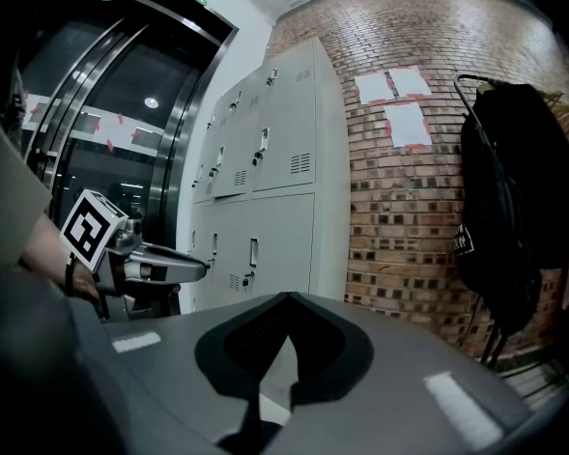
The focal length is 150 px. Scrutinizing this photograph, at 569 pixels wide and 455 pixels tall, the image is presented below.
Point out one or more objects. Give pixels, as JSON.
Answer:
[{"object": "dark jacket", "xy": [512, 220]}]

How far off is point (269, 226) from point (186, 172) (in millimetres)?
824

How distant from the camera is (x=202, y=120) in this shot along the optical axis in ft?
2.915

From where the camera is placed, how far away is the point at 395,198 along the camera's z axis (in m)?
0.587

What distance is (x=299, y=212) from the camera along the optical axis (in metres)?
0.425

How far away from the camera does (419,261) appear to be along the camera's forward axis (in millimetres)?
511

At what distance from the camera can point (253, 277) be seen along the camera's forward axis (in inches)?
20.63

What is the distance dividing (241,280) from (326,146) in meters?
0.573

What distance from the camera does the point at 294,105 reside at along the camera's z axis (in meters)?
0.455

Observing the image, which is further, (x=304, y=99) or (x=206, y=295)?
(x=206, y=295)

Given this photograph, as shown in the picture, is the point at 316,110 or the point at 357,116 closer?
the point at 316,110

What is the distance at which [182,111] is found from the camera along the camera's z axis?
2.820ft

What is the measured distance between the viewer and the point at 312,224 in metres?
0.400

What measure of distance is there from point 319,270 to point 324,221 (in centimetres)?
13.3

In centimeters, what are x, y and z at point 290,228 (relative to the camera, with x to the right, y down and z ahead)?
(1.8, 0.3, 44.3)

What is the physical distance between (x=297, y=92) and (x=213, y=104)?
0.917 metres

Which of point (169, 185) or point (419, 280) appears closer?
point (419, 280)

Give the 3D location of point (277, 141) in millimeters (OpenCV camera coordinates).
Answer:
(-28, -317, 491)
